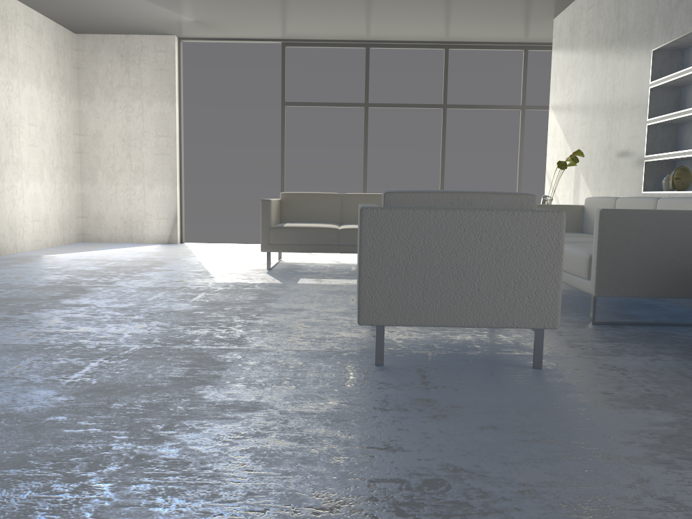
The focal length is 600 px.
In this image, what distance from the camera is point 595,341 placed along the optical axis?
8.84 ft

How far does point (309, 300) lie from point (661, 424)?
87.6 inches

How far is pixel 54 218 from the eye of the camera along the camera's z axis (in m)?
6.75

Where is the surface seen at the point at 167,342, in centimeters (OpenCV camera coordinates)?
(-75, 35, 254)

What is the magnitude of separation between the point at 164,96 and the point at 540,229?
241 inches

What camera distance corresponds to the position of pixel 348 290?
4.03 m

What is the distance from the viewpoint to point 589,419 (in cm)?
174

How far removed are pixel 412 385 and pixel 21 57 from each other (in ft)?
19.2

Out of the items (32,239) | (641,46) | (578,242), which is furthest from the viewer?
(32,239)

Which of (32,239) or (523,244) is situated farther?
(32,239)

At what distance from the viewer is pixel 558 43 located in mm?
6083

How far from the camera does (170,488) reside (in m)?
1.29

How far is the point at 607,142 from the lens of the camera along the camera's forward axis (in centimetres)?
485

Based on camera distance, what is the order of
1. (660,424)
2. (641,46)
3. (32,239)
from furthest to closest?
(32,239), (641,46), (660,424)

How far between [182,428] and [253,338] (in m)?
1.03

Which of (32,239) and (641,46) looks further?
(32,239)

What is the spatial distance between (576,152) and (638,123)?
2.18 feet

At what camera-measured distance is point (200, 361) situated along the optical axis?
2.27 meters

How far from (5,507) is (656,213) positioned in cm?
290

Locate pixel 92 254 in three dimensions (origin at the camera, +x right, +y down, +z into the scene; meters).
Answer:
(-2.55, -0.05, 6.03)

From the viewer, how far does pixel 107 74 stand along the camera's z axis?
7.21m

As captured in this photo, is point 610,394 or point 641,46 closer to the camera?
point 610,394

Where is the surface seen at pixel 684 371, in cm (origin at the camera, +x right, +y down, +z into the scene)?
(127, 42, 225)
